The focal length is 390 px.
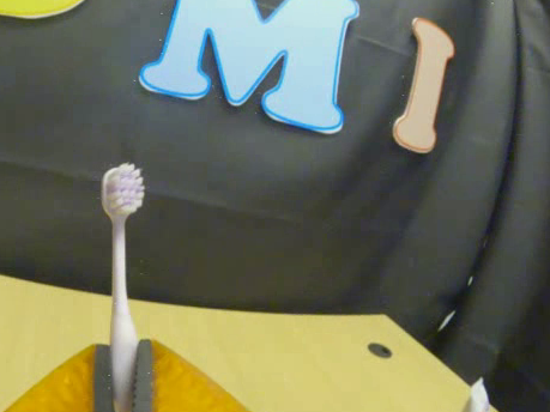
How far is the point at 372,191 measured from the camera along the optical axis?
0.82 meters

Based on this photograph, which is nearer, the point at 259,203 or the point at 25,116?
the point at 25,116

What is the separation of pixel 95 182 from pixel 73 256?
0.526 feet

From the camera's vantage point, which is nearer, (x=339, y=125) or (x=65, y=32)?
(x=65, y=32)

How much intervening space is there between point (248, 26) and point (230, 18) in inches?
1.49

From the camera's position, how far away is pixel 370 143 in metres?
0.79

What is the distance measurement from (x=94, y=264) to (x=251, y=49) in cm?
53.1

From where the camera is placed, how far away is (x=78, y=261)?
23.97 inches

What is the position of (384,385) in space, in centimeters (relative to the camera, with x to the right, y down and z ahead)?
(21.8, 32.9, 57.2)

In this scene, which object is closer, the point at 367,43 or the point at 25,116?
the point at 25,116

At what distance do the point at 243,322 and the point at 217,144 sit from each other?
0.36 meters

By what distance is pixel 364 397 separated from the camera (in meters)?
0.53

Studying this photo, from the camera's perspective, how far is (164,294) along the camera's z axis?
2.263ft

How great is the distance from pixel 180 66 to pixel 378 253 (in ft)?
2.05

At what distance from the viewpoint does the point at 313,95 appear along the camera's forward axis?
2.389ft

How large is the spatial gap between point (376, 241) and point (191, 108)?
0.53 meters

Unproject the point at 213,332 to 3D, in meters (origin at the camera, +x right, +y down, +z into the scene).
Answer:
(-0.084, 0.230, 0.586)

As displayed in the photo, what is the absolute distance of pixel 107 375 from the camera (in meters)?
0.10

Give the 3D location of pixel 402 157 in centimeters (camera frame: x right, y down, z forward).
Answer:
(29.2, -11.0, 82.3)

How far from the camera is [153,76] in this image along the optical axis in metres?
0.59

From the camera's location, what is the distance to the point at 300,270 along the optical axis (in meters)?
0.81
